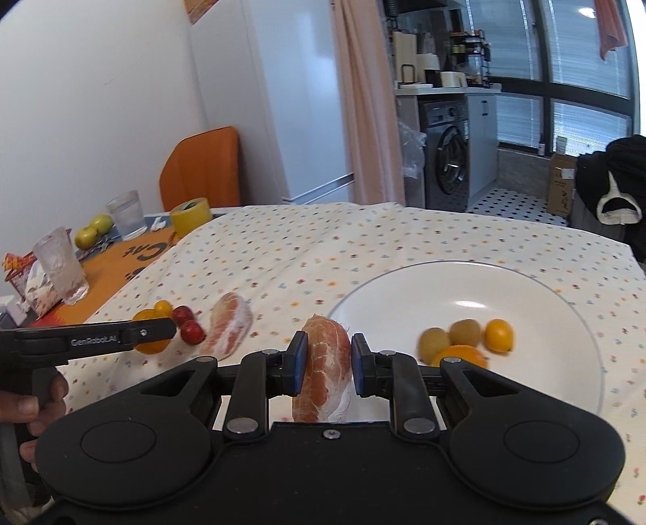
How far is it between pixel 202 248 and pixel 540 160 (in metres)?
2.535

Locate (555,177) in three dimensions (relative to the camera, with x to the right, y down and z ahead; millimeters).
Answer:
(1633, -654, 1690)

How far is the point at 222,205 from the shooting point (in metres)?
1.033

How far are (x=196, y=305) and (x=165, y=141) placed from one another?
1.138 meters

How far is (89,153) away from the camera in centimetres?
87.1

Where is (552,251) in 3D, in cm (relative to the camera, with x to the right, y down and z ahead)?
(27.8, -2.0, 30.6)

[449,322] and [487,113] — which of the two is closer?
[449,322]

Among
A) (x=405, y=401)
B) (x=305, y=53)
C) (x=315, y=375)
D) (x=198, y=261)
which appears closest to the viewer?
(x=405, y=401)

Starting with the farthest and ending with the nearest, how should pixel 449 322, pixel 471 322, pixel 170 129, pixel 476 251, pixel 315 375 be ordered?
pixel 170 129 → pixel 476 251 → pixel 449 322 → pixel 471 322 → pixel 315 375

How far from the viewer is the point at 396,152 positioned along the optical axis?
1.201 meters

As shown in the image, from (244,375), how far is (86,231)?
2.660ft

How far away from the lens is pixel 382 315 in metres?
0.241

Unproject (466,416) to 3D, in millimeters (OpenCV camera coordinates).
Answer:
(32, 36, 61)

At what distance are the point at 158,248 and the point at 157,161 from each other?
0.862 meters

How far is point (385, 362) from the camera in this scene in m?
0.099

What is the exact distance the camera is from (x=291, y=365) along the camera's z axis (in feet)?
0.320

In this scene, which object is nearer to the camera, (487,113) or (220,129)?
(220,129)

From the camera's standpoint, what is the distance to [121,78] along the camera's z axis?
848 mm

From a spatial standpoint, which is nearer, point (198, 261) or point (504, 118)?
point (198, 261)

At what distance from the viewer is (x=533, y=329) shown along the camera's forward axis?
0.653ft

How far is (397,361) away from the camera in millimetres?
93

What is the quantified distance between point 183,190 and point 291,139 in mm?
549

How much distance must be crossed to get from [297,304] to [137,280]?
27.5 cm
